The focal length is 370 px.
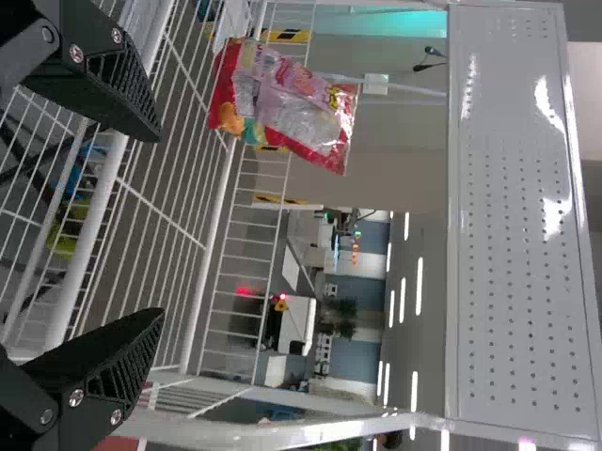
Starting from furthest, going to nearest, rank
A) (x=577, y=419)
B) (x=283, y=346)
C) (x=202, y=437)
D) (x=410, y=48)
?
1. (x=283, y=346)
2. (x=410, y=48)
3. (x=577, y=419)
4. (x=202, y=437)

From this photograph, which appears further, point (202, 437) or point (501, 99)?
point (501, 99)

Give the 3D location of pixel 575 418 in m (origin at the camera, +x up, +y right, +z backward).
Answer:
(-0.235, 0.324, -0.441)

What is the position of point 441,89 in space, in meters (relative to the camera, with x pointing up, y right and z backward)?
(0.644, 0.655, -1.772)

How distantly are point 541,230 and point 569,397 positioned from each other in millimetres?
216

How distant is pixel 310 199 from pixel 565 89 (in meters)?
1.86

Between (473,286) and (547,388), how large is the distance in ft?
0.48

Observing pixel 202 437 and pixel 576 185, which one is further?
pixel 576 185

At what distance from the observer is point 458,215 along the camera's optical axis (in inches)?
20.95

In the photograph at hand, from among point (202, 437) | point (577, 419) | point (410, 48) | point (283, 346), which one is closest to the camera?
point (202, 437)

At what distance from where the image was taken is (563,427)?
0.44 m

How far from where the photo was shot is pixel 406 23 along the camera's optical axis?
77.00 inches

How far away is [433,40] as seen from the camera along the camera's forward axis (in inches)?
74.25

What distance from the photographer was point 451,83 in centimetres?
60.6

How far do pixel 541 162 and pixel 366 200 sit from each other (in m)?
1.75

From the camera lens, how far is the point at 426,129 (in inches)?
67.31

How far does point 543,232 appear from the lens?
0.52 metres

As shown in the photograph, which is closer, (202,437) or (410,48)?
(202,437)

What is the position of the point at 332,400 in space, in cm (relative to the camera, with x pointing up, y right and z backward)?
(-22.7, 3.5, -47.1)

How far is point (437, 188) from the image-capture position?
2.02 m

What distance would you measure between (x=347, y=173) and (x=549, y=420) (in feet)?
5.37

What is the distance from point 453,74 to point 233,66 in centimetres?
36.0

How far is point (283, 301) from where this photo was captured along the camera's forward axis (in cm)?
473.9
